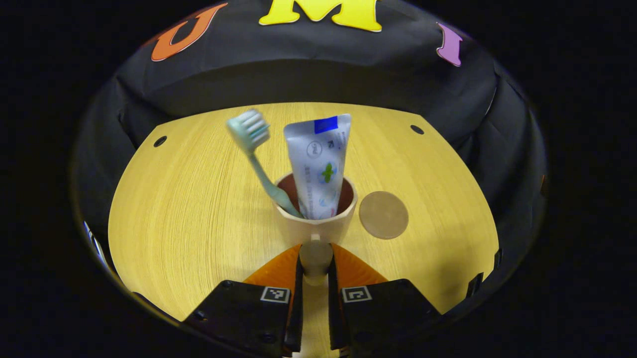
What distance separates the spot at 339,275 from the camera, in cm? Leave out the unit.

8.3

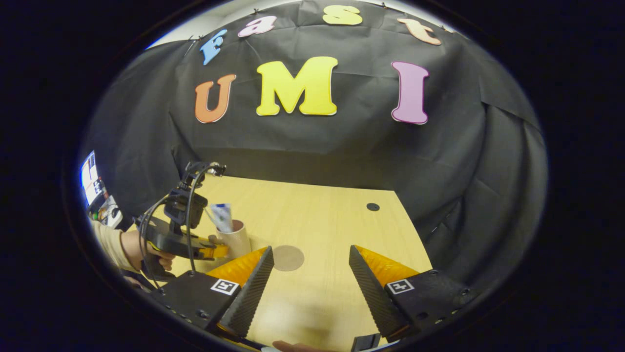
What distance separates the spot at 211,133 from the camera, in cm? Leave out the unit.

66.2

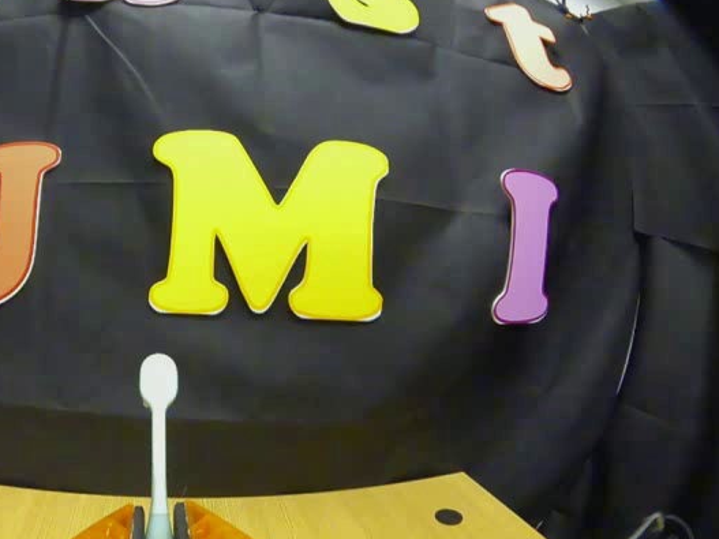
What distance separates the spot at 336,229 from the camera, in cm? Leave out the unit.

63.4

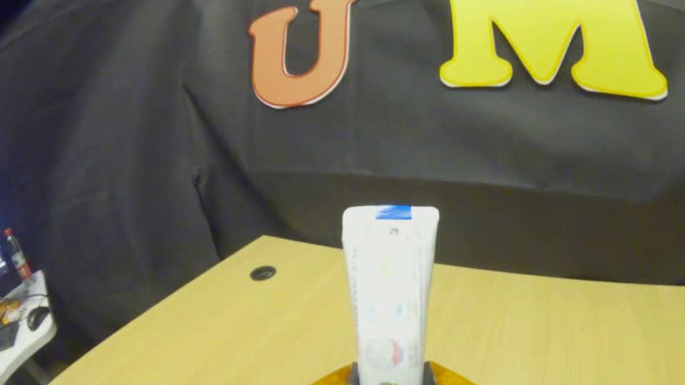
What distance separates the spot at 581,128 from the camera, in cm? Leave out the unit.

33.5

